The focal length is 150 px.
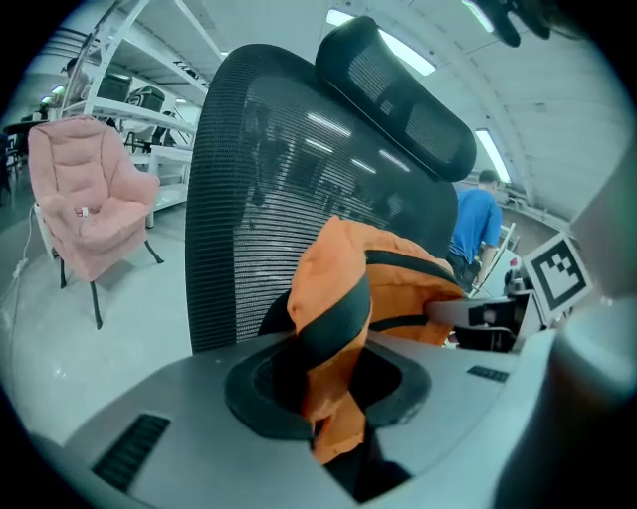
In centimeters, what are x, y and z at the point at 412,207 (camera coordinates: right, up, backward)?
(18.7, 9.3, -27.2)

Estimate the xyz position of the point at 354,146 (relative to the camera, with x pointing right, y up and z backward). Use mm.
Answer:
(53, 165, -202)

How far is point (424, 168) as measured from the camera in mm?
254

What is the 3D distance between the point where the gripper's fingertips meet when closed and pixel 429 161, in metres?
0.356

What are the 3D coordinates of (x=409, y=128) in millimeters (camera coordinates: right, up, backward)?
(163, 229, -205)

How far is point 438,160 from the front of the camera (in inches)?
9.49

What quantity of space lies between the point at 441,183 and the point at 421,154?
0.318 feet

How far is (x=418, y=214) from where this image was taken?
0.281 metres

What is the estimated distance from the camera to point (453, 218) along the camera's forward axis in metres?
0.313

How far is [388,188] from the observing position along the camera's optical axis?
243mm

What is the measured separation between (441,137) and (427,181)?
0.335 ft

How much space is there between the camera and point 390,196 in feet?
0.817

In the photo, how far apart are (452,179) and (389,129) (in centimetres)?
19.6

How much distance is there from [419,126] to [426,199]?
0.151 meters

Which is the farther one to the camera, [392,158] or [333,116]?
[392,158]

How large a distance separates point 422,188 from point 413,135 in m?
0.109

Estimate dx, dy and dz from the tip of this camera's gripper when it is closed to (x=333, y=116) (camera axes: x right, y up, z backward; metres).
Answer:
(0.011, 0.251, -0.063)

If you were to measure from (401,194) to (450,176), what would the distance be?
0.502ft

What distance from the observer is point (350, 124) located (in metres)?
0.187

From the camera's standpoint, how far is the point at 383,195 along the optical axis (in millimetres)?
244

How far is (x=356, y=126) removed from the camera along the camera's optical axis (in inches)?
7.53
